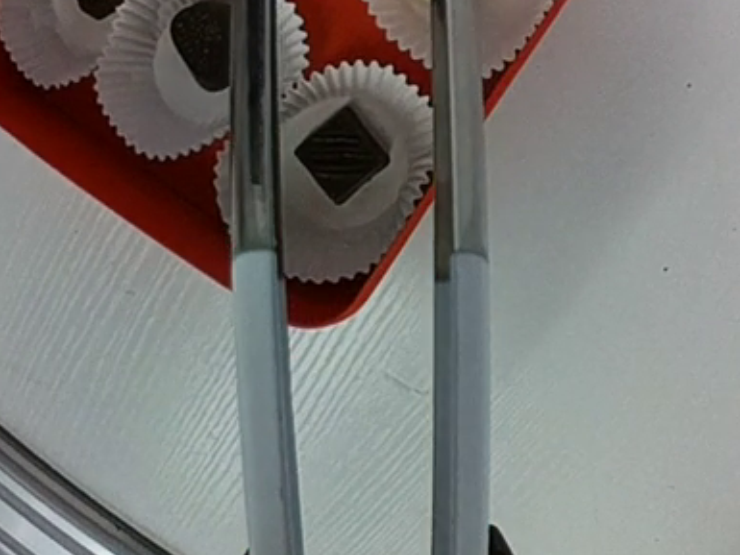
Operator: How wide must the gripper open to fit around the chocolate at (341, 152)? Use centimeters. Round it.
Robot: 3 cm.
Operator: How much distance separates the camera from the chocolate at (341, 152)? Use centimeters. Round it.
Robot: 24 cm.
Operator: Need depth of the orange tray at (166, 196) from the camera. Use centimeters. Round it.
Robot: 23 cm.
